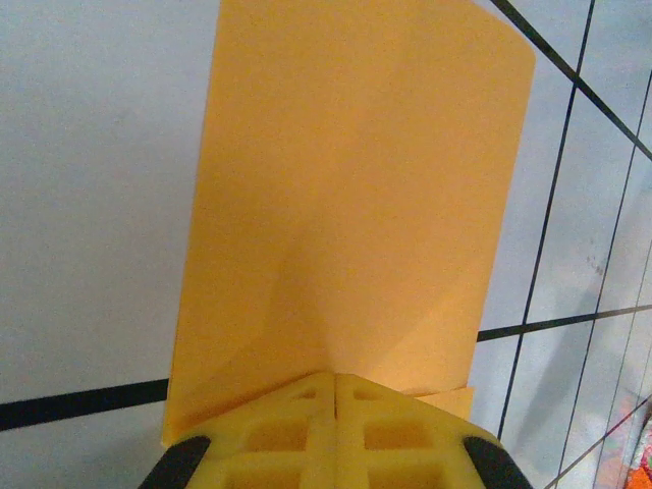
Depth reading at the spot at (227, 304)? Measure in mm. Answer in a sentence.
The spot at (227, 304) sits 73 mm from the camera.
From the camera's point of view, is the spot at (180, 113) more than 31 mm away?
Yep.
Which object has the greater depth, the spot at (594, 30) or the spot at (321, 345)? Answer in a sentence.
Of the pair the spot at (594, 30) and the spot at (321, 345), the one farther out is the spot at (594, 30).
